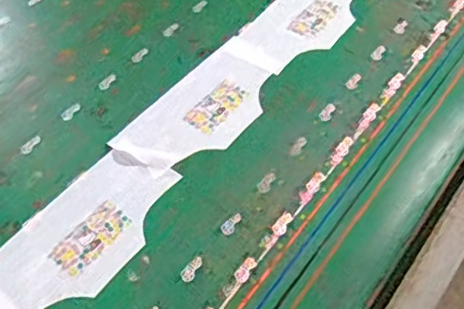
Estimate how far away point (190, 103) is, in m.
0.822
